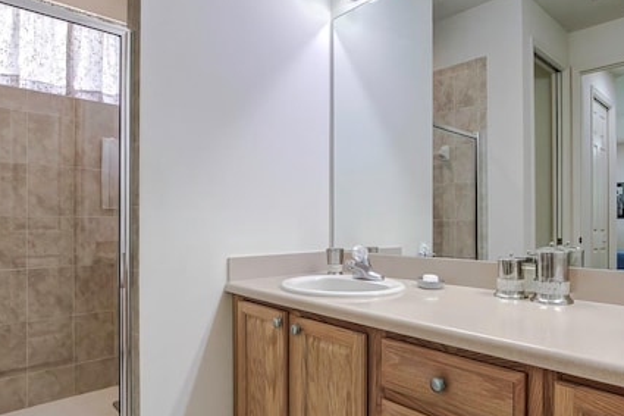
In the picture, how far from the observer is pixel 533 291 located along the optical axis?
122 centimetres

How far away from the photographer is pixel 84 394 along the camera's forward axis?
8.36 feet

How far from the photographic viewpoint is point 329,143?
2.10m

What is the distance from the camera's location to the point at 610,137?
118 centimetres

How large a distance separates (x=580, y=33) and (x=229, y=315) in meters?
1.61

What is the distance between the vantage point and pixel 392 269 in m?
1.80

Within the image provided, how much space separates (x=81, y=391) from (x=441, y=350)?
241 cm

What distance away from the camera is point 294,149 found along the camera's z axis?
6.42ft

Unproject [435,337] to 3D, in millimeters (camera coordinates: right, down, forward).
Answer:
(284, 296, 909)

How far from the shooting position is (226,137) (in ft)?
5.70

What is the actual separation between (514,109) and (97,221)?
222 cm

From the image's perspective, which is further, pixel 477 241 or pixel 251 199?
pixel 251 199

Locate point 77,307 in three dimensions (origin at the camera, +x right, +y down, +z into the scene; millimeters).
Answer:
(-1342, 587, 2574)

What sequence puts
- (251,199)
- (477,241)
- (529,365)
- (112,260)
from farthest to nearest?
1. (112,260)
2. (251,199)
3. (477,241)
4. (529,365)

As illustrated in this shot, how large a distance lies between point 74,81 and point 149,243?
1.51 meters

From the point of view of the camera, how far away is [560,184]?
1291 mm

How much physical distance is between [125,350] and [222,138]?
0.86 m

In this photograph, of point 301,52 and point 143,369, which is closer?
point 143,369

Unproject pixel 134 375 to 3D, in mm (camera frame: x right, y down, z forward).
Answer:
(-614, 593, 1525)

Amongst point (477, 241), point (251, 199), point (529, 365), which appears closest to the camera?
point (529, 365)

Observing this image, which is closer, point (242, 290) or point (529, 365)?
point (529, 365)

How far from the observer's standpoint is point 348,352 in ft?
3.78

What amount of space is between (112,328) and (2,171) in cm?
100
